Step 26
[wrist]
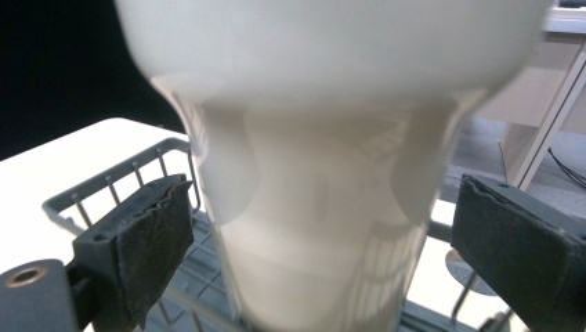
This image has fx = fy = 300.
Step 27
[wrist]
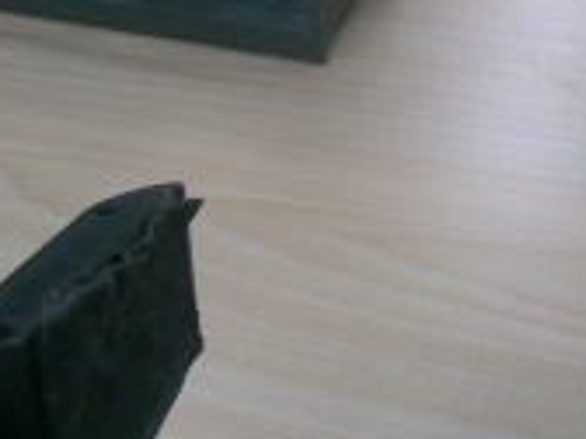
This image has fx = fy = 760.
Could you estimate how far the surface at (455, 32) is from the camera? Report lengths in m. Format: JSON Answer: {"estimate_m": 0.303}
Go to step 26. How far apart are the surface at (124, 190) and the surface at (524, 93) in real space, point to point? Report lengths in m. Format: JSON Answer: {"estimate_m": 1.531}
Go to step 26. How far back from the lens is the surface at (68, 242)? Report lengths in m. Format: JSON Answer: {"estimate_m": 0.275}
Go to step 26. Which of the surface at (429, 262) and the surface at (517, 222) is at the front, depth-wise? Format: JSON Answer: {"estimate": "surface at (517, 222)"}
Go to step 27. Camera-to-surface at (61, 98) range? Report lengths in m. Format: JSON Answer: {"estimate_m": 0.294}
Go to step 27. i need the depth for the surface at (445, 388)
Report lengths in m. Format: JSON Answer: {"estimate_m": 0.180}
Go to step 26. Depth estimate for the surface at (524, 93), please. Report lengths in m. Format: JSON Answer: {"estimate_m": 1.264}
